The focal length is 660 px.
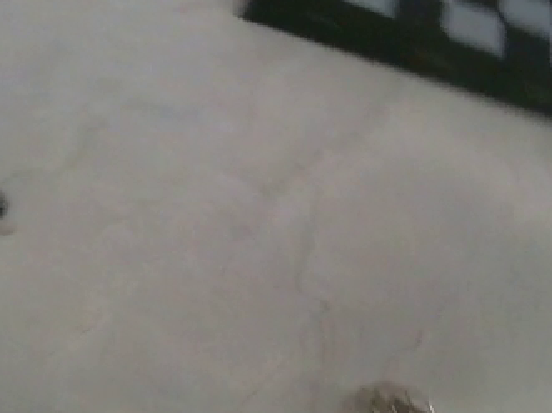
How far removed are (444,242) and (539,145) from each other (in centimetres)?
12.9

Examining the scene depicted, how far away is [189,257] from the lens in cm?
35.4

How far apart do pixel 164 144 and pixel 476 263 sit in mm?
201

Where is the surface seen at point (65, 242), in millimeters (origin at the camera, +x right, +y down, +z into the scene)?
(-111, 19, 344)

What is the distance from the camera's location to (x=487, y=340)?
0.36 metres

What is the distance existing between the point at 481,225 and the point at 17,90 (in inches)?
11.69

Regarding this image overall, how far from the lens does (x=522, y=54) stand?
0.47 m

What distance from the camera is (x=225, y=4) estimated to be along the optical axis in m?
0.49

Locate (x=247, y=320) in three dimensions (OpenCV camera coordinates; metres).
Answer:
(-0.015, 0.060, 0.339)

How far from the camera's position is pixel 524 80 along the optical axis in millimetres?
468

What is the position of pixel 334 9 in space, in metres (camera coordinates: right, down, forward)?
(0.039, -0.132, 0.461)

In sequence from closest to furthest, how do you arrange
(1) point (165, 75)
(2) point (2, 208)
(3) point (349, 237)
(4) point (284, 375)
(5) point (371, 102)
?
1. (4) point (284, 375)
2. (2) point (2, 208)
3. (3) point (349, 237)
4. (1) point (165, 75)
5. (5) point (371, 102)

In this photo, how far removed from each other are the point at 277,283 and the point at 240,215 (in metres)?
0.05

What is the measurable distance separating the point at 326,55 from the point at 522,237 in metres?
0.19

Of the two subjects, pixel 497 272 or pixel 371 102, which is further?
pixel 371 102

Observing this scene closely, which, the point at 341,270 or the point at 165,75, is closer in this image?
the point at 341,270

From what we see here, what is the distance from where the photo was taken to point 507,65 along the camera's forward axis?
18.18 inches

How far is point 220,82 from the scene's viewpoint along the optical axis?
44.2cm

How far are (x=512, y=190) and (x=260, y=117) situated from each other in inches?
6.81

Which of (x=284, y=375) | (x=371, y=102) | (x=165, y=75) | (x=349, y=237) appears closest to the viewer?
(x=284, y=375)

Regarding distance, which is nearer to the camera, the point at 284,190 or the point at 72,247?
the point at 72,247

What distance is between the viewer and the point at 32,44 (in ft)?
1.40

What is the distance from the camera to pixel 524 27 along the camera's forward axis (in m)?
0.48
